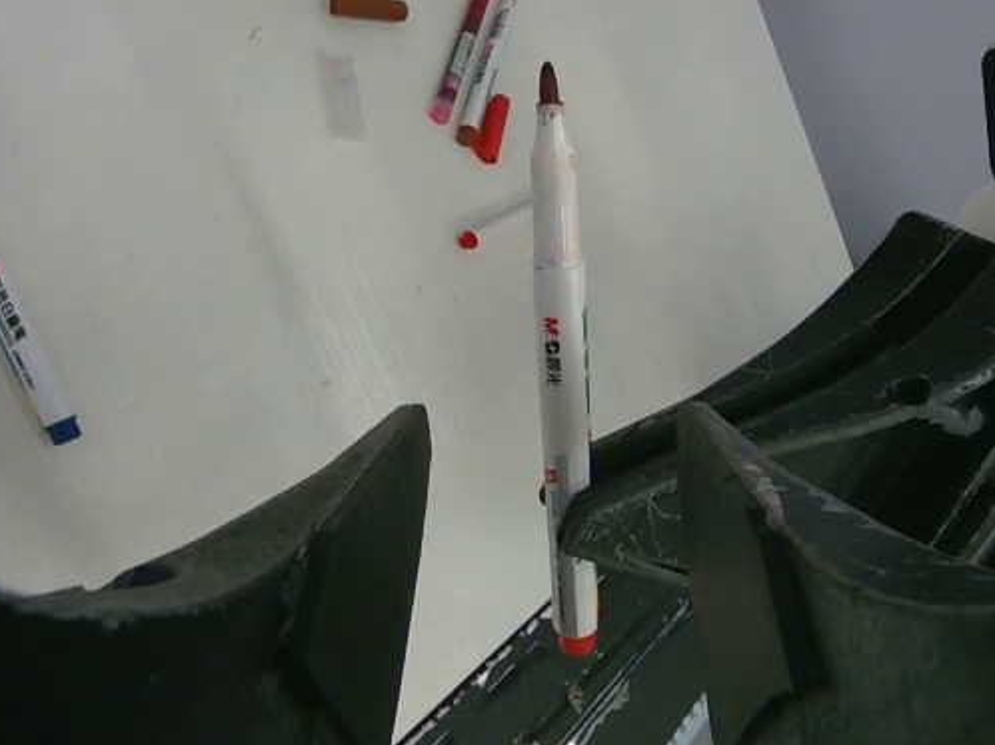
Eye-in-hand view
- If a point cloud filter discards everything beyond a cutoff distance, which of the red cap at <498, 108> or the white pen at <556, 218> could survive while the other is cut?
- the white pen
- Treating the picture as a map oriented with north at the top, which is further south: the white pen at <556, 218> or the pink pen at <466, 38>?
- the white pen
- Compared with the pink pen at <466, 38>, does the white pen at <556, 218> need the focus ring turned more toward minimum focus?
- yes
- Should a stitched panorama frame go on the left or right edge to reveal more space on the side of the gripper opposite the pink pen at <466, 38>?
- right
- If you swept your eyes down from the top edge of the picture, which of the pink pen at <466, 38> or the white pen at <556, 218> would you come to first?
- the pink pen
